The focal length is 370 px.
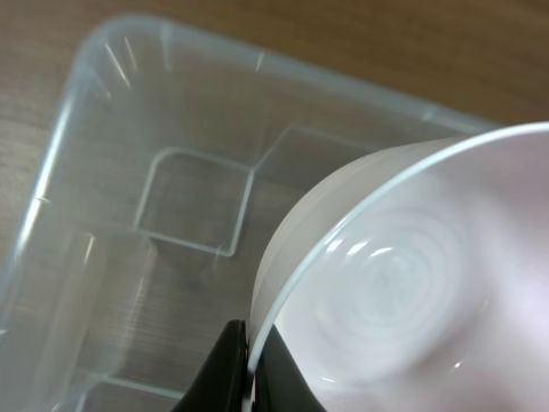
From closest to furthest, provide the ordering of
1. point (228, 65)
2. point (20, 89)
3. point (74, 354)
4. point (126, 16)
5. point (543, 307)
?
point (543, 307) → point (228, 65) → point (74, 354) → point (20, 89) → point (126, 16)

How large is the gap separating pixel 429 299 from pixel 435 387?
3.6 cm

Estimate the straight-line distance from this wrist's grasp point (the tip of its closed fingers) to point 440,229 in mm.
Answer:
82

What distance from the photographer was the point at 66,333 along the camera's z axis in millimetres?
254

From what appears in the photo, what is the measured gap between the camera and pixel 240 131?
234 mm

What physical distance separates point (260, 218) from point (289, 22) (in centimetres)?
17.4

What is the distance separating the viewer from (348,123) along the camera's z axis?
19.3cm

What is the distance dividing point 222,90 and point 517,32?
0.328 m

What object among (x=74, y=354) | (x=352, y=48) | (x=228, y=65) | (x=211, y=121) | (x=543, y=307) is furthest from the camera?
(x=352, y=48)

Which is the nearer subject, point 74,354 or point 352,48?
point 74,354

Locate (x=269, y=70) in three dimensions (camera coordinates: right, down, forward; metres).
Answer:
(-0.003, -0.061, 0.166)

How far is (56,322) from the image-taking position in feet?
0.834

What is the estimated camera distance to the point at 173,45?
6.26 inches

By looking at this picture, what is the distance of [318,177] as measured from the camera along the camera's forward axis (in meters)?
0.286

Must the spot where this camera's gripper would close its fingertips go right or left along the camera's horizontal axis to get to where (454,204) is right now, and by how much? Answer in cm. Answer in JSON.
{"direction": "right", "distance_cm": 6.8}

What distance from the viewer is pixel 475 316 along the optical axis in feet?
0.473

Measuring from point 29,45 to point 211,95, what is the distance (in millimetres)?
195

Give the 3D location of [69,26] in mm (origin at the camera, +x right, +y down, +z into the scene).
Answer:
(-166, -145, 289)

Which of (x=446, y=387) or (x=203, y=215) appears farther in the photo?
(x=203, y=215)

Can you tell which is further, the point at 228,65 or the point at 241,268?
the point at 241,268

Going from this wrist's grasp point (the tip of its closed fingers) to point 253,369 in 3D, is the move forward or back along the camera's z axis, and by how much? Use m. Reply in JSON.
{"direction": "back", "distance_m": 0.023}

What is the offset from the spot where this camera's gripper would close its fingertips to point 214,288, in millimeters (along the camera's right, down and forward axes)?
(-39, 28, 182)

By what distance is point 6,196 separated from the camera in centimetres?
26.1

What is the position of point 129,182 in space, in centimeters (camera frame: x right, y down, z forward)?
(-11.1, -1.8, 27.8)

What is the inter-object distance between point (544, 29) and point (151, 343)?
0.452 meters

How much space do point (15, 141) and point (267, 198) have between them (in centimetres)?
19.6

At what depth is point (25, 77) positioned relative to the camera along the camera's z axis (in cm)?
27.7
